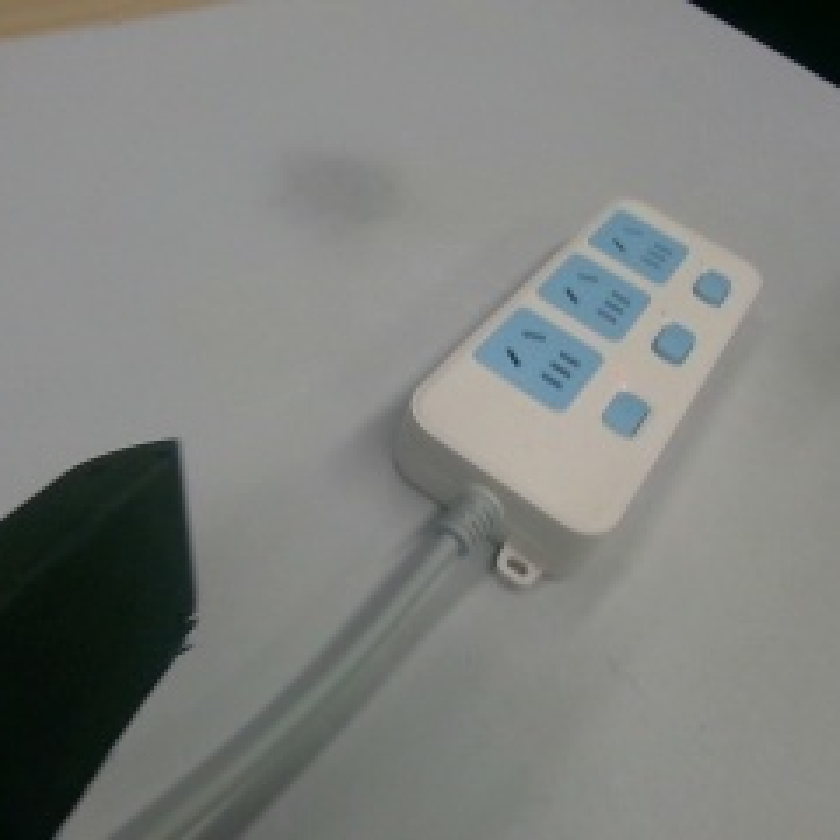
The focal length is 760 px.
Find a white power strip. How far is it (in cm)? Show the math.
Pixel: (547, 411)
Edges: (506, 301), (660, 455)
Apparent size = sqrt((660 - 506)^2 + (455 - 301)^2) = 218 px
Physical size: about 7.3 cm
Distance = focal length * physical size / apparent size = 760 * 7.3 / 218 = 25.4 cm
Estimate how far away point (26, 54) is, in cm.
33.2
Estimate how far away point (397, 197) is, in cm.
33.0
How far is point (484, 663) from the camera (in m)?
0.210
